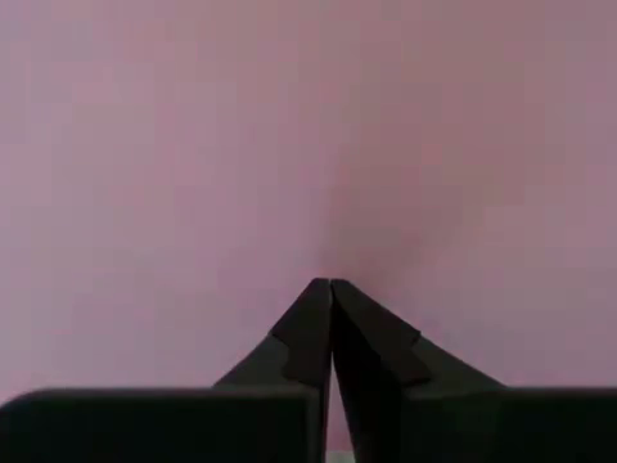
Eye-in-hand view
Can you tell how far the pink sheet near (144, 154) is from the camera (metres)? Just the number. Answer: 0.117
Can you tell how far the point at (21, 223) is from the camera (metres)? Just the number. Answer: 0.121
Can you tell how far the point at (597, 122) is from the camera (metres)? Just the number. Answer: 0.100
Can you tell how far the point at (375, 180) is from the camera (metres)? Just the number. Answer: 0.106
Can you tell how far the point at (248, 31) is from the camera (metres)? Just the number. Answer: 0.116
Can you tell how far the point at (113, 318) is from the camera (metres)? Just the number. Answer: 0.113
